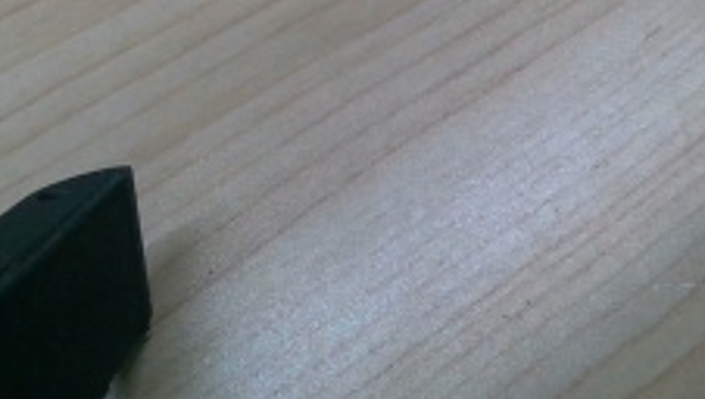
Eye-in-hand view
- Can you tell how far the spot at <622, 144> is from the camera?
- 14.6 centimeters
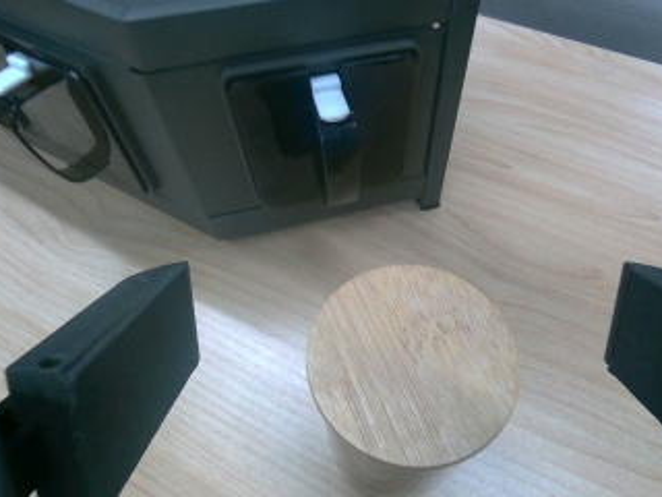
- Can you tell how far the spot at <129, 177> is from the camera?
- 24.1 centimeters
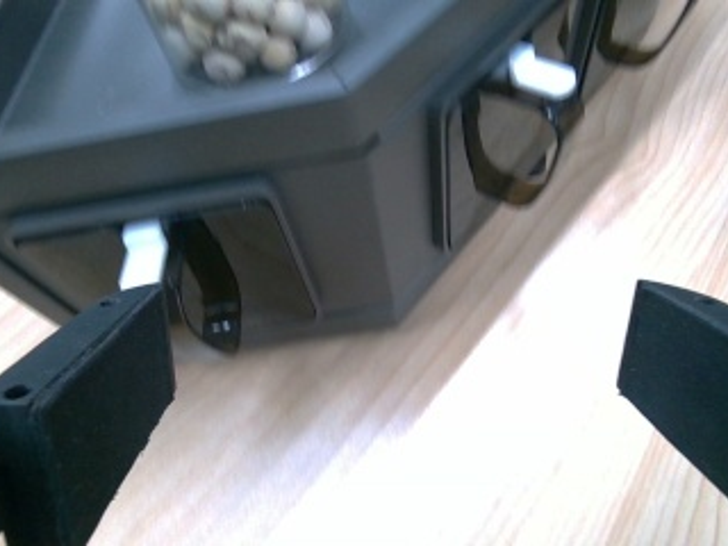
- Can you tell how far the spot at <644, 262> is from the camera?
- 23.1 centimeters
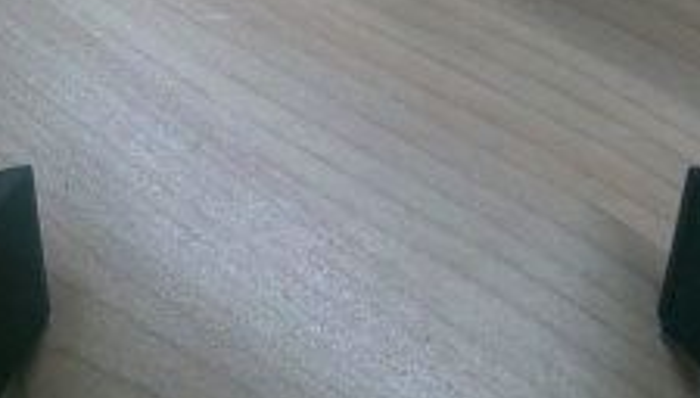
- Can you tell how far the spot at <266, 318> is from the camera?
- 11.3 centimeters
